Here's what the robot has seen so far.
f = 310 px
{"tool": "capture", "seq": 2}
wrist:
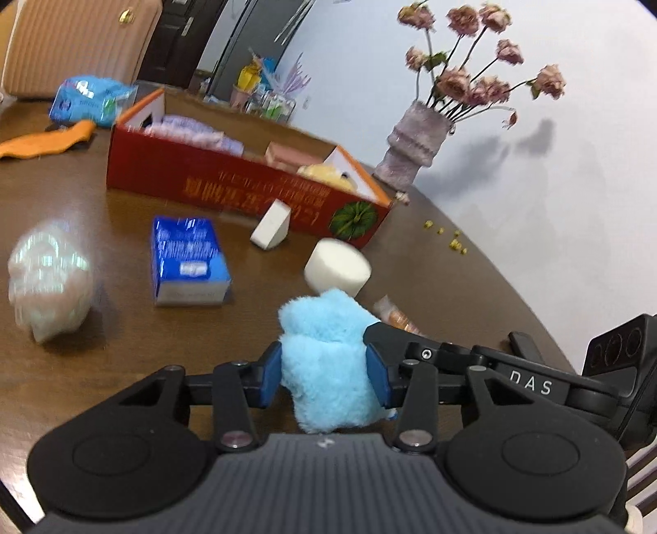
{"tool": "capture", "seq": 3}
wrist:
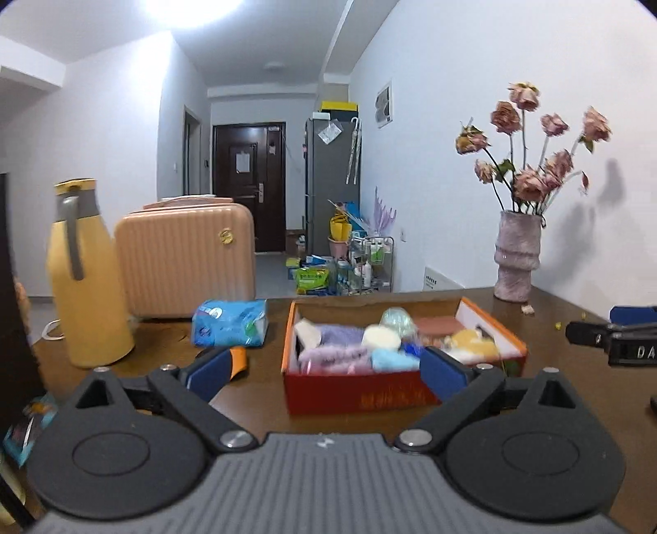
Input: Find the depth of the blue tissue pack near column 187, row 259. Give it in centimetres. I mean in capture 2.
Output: 20
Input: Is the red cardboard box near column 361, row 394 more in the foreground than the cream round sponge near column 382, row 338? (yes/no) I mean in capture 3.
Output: Yes
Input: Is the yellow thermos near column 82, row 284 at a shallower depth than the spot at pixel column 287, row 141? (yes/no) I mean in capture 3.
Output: Yes
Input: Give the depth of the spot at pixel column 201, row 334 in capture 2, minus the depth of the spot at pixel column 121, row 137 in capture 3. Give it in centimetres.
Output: -198
